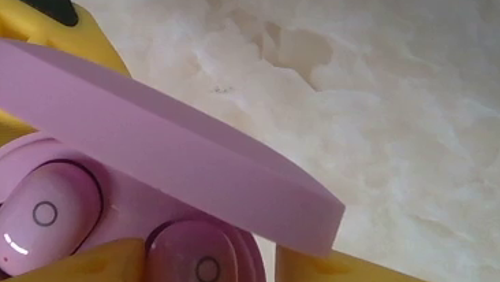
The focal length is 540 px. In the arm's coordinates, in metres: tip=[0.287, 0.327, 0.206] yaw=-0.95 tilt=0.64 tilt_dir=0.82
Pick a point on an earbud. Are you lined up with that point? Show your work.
Earbud: at (51, 210)
Going straight down, the gripper lands at: (211, 265)
Error right in the picture ~ -0.026 m
Error up in the picture ~ 0.010 m
Picture right, in the arm's axes = (cos(yaw), sin(yaw)) = (cos(-0.95), sin(-0.95)) = (0.582, -0.813)
Picture up, in the arm's axes = (-sin(yaw), cos(yaw)) = (0.813, 0.582)
Move = error right * picture right + error up * picture up = -0.026 * (0.582, -0.813) + 0.010 * (0.813, 0.582) = (-0.007, 0.027) m
Goal = tip + move = (0.287, 0.327) + (-0.007, 0.027) = (0.280, 0.354) m
Length of the move = sqrt((-0.007)**2 + 0.027**2) = 0.028 m
Lined up (within 0.02 m)? 0.028 >= 0.02, so no
